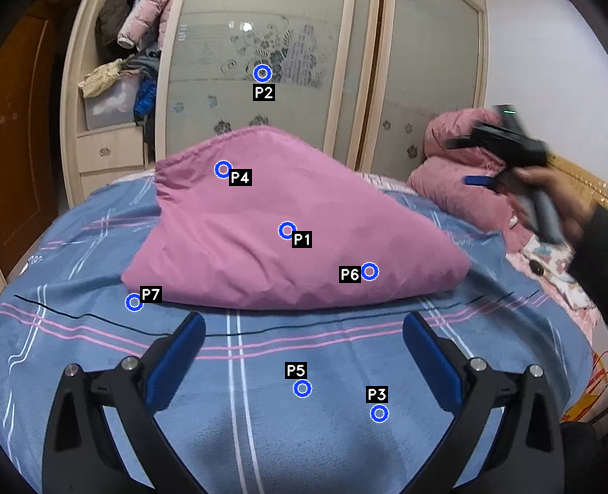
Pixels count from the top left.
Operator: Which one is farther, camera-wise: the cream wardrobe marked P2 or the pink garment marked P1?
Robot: cream wardrobe
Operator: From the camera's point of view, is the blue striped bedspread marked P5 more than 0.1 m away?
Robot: Yes
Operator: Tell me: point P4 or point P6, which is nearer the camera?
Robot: point P6
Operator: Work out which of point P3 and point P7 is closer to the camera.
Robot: point P3
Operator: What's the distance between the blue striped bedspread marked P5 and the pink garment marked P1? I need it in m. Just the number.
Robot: 0.191
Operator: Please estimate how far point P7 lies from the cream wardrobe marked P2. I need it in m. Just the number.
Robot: 0.983
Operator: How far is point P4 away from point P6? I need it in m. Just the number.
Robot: 0.288
